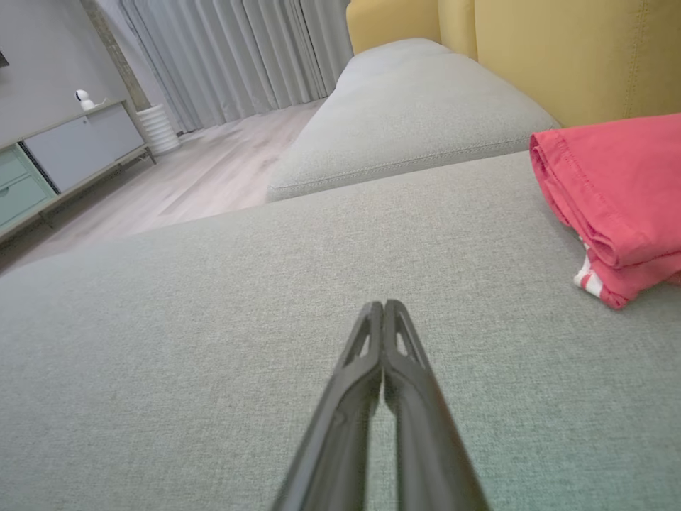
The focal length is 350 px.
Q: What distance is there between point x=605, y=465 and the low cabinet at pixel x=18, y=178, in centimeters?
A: 263.1 cm
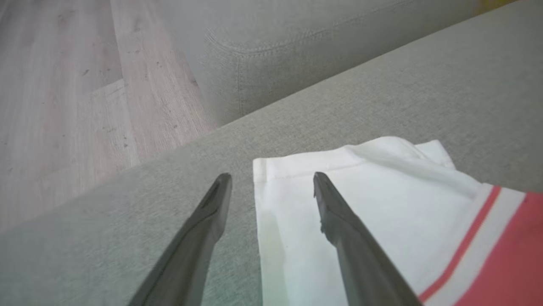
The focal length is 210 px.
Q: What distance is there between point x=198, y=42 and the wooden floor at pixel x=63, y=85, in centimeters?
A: 86.2 cm
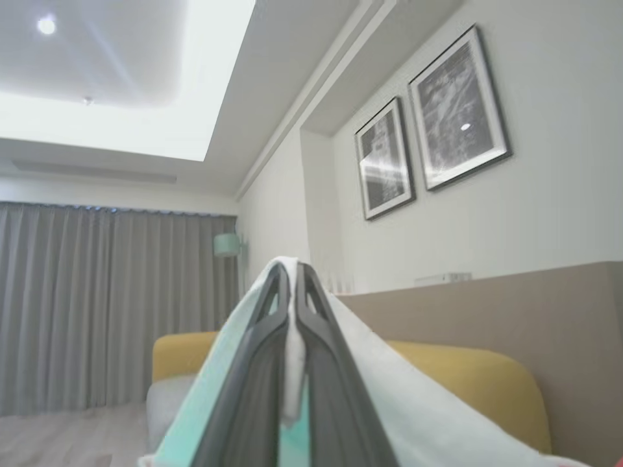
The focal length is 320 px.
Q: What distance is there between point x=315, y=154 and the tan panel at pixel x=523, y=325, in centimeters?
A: 180.1 cm
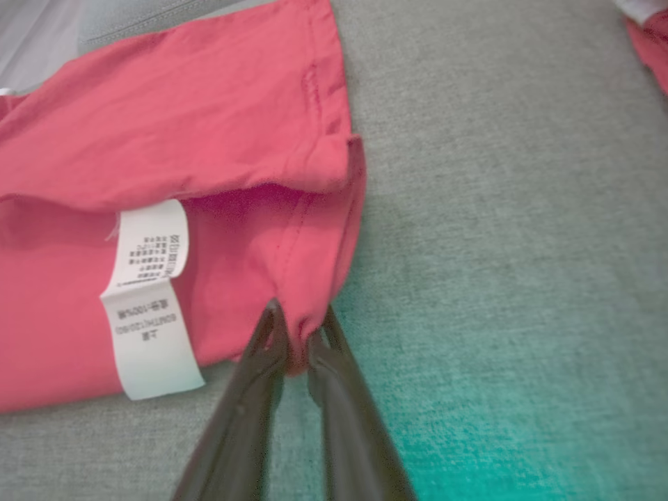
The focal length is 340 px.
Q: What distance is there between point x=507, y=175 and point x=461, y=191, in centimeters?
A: 1.6 cm
